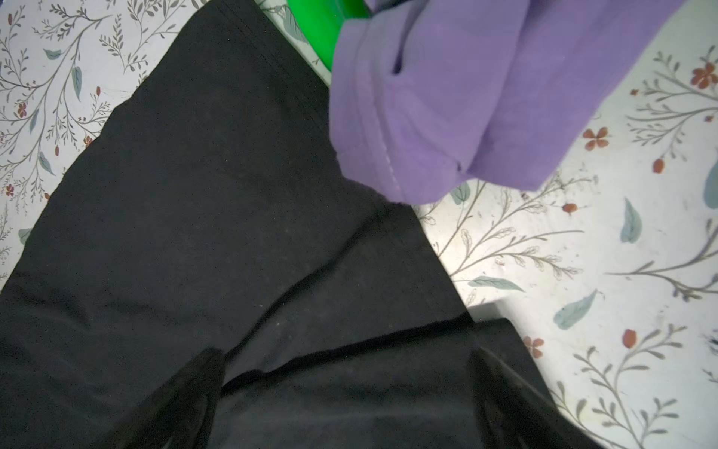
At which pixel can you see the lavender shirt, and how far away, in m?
(485, 85), 0.069 m

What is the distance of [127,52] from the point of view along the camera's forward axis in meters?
0.244

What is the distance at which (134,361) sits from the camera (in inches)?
10.22

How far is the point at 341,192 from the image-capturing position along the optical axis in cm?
19.7

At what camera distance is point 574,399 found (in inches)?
6.59

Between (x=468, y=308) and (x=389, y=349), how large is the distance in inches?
2.51

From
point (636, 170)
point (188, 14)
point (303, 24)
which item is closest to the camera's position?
point (303, 24)

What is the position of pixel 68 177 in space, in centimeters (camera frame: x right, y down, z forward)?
(-30.1, -4.2, 27.2)

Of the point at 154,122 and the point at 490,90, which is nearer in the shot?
the point at 490,90

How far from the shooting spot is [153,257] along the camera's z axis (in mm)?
247

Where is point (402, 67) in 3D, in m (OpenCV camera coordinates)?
(0.015, -0.039, 0.069)

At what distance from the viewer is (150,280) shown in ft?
0.819

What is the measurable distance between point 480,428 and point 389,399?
118 mm

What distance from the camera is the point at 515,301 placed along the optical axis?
173mm

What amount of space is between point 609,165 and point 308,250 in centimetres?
20.8

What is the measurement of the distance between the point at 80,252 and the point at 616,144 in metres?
0.476

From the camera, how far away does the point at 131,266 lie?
25.5 cm

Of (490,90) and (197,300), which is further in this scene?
(197,300)
